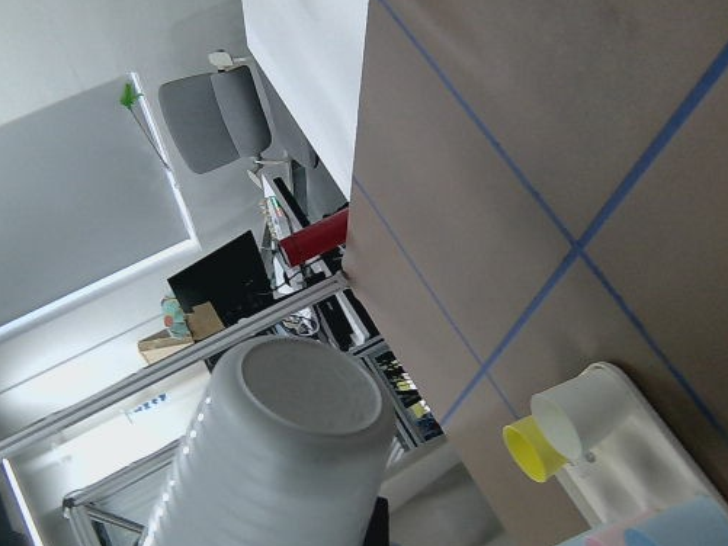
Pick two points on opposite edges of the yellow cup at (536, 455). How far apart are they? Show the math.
Actual span ≈ 7.0 cm
Edges: (512, 425), (551, 474)
Span in pixels = √((551 - 512)² + (474 - 425)²) = 63 px
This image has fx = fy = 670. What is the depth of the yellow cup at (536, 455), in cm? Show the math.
Depth = focal length · actual span / span in pixels = 670 · 7.0 / 63 = 74.4 cm
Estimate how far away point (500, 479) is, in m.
1.211
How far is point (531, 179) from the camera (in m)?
0.682
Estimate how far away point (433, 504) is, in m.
1.915
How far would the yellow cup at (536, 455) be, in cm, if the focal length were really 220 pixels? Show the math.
Depth = focal length · actual span / span in pixels = 220 · 7.0 / 63 = 24.4 cm
